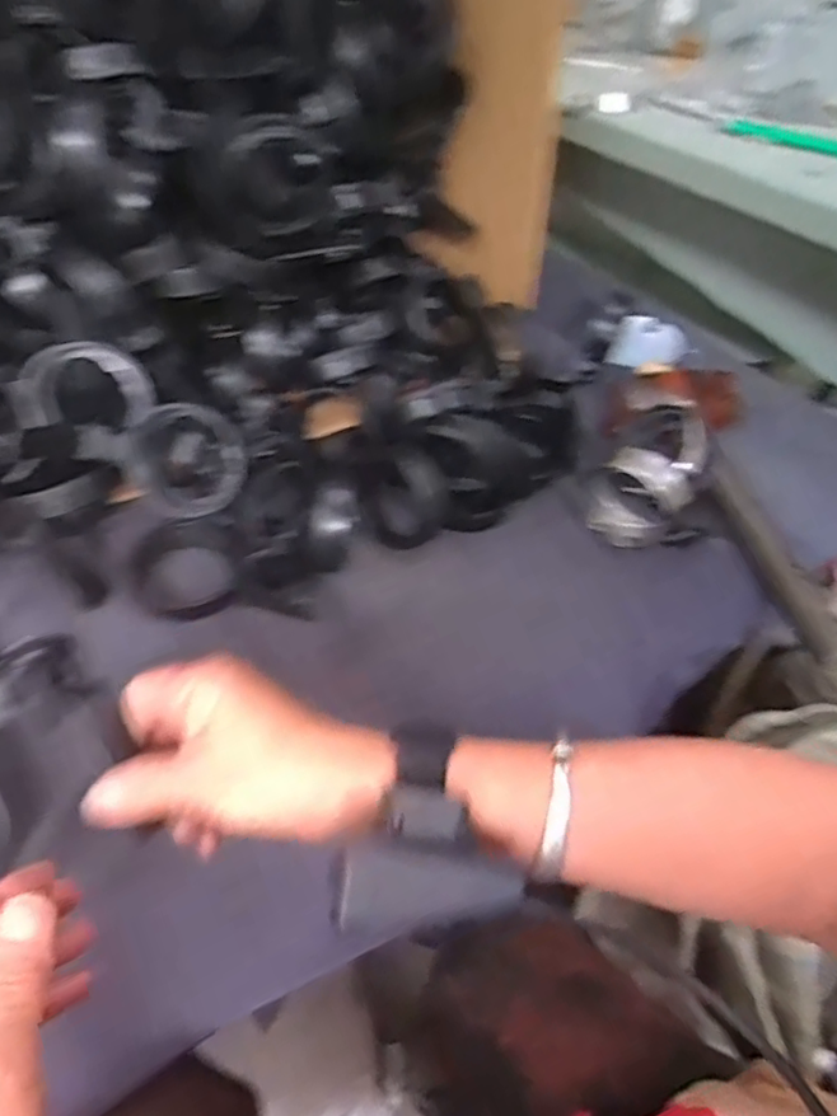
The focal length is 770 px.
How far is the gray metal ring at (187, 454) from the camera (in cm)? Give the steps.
Edges: (128, 460), (247, 460)
True size ≈ 7.7 cm
Apparent size = 247 - 128 = 119 px
Depth = focal length · true size / apparent size = 770 · 7.7 / 119 = 49.8 cm
